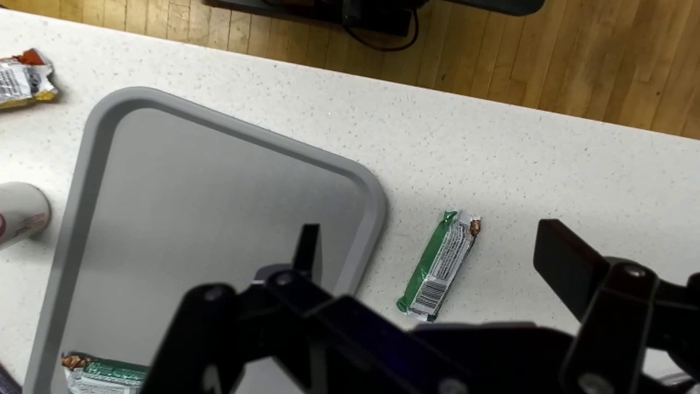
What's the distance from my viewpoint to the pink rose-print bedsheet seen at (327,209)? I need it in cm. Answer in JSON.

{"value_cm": null}

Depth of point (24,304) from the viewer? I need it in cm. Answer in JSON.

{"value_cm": 43.2}

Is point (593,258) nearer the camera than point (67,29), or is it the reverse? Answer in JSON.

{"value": "point (593,258)"}

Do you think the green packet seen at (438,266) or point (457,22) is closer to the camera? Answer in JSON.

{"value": "green packet seen at (438,266)"}

